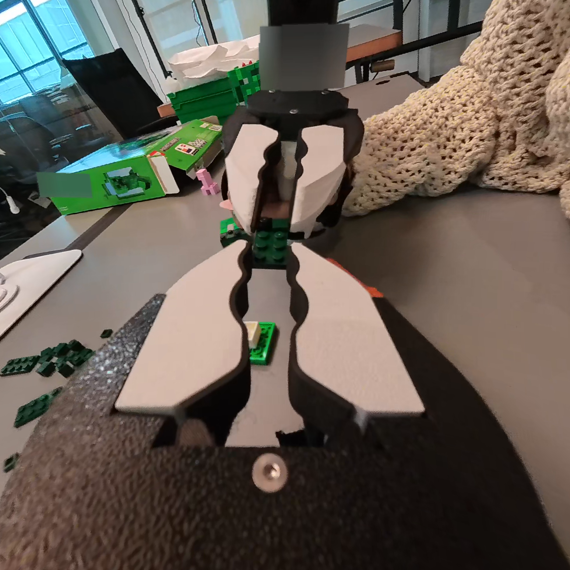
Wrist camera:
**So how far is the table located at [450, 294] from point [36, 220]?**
Approximately 381.2 cm

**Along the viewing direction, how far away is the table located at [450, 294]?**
Approximately 21.2 cm

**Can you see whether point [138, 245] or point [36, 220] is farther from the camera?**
Point [36, 220]

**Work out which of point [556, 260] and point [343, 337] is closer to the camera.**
Point [343, 337]

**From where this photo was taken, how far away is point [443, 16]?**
Approximately 279.3 cm

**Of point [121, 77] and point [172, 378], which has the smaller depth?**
Point [172, 378]

